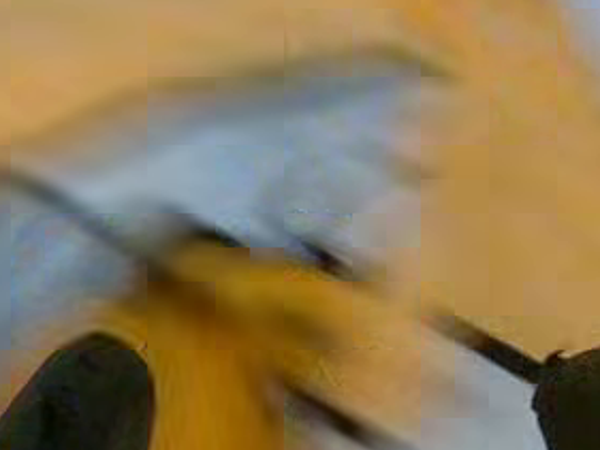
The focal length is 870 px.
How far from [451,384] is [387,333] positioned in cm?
2.0

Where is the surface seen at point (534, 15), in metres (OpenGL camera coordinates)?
(0.084, 0.074, -0.320)

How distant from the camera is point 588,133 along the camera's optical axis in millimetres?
287

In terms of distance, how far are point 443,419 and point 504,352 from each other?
0.024m

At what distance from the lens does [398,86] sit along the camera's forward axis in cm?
28.7

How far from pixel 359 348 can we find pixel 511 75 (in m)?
0.121

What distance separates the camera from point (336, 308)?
22.1 centimetres

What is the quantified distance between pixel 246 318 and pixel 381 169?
66mm

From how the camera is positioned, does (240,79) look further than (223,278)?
Yes

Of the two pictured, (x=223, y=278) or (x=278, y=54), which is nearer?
(x=223, y=278)

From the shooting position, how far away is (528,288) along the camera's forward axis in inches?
8.97

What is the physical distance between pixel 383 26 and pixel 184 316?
0.139 m

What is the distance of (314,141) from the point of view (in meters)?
0.260

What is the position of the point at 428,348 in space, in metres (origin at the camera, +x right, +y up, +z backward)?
(0.031, -0.031, -0.212)

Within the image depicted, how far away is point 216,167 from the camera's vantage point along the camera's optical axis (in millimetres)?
240

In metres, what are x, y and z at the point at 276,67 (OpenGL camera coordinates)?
(-0.007, 0.049, -0.279)

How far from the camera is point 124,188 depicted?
0.227 meters

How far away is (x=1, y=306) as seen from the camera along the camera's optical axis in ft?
0.729

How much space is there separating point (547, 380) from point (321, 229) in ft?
0.437

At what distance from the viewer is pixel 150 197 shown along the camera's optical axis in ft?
0.747
